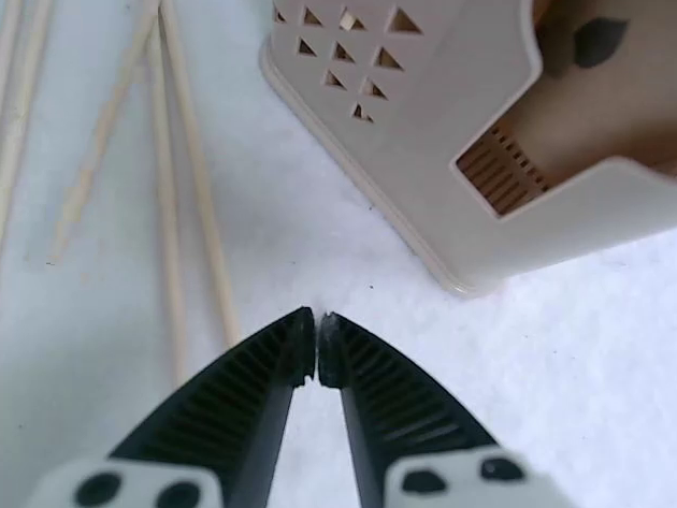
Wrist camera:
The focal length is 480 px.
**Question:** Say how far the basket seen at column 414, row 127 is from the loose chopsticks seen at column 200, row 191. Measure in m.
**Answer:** Best guess: 0.088 m.

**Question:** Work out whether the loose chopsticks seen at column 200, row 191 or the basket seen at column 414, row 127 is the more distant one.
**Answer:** The loose chopsticks, it's more distant.

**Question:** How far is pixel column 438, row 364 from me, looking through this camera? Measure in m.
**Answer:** About 0.192 m from the camera.

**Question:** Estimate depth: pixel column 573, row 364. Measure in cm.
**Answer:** 20.5 cm, roughly.

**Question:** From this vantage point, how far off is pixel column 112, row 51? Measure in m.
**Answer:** Depth: 0.195 m.

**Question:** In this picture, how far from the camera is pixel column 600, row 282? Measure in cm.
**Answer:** 21.7 cm or so.

